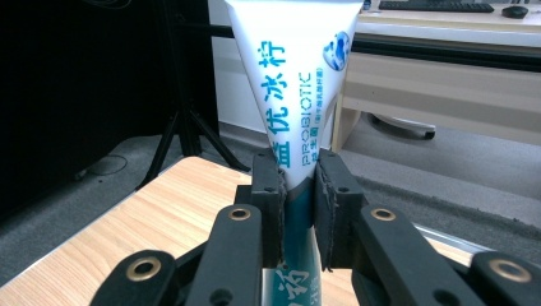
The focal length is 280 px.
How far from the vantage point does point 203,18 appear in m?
1.320

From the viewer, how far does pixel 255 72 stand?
0.082m

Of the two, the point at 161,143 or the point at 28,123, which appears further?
the point at 161,143

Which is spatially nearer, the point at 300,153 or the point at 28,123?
the point at 300,153

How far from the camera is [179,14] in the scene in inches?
48.04

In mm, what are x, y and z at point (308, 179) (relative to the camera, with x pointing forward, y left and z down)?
(92, -13, 9)

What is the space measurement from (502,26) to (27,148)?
1.836 metres

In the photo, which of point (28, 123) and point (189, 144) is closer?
point (28, 123)

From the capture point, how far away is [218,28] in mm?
1139

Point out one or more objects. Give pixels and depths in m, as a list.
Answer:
- white toothpaste tube (290,82): 0.081 m

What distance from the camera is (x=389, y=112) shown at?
4.161 ft

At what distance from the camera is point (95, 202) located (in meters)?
1.323

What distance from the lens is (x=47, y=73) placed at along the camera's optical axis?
1066mm

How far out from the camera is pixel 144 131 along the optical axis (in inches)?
61.78

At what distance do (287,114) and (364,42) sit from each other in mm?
937

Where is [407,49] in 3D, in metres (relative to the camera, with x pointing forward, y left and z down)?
(0.854, -0.427, -0.322)

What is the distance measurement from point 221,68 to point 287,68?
1.635m

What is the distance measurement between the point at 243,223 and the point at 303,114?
3.8 centimetres
